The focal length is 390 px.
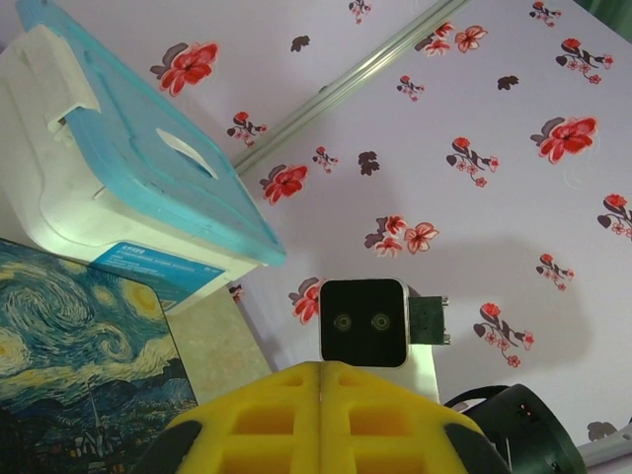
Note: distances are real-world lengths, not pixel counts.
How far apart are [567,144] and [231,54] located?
654mm

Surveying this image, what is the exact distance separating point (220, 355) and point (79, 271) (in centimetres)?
33.2

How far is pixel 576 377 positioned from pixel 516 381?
3.63 inches

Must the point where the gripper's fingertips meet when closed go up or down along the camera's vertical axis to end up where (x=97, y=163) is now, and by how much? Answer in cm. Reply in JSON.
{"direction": "up", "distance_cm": 7.8}

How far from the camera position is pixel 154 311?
36.0 cm

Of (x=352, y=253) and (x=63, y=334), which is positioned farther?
(x=352, y=253)

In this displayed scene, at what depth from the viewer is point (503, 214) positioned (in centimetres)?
74.4

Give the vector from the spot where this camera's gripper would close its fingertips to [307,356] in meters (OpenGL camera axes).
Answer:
(-0.018, -0.213, -0.689)

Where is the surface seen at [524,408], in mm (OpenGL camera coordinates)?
(117, -96, -215)

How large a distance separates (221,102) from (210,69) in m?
0.078

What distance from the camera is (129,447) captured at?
243mm

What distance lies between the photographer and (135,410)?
267 millimetres

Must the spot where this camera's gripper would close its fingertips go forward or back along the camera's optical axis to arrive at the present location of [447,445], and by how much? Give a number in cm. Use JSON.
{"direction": "back", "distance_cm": 3.8}

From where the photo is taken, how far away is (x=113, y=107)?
31.8 cm

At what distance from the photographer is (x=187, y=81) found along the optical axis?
2.217 ft

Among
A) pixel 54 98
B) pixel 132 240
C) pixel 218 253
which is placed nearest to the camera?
pixel 54 98

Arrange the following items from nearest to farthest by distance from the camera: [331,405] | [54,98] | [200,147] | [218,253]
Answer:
1. [331,405]
2. [54,98]
3. [218,253]
4. [200,147]

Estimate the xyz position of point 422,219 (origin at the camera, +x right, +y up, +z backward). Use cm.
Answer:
(21.5, 3.4, -78.5)

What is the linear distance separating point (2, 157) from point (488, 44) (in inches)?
35.04

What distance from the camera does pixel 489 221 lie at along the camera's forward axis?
0.748 meters

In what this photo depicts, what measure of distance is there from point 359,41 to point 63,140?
0.708 meters

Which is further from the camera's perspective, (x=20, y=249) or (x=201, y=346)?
(x=201, y=346)

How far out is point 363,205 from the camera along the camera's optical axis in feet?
2.712

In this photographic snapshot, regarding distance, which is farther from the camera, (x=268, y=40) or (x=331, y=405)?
(x=268, y=40)

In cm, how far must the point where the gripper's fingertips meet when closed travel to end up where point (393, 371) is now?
9.2

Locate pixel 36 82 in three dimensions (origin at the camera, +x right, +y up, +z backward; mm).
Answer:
(-215, 118, -295)

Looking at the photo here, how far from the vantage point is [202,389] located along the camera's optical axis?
1.647 ft
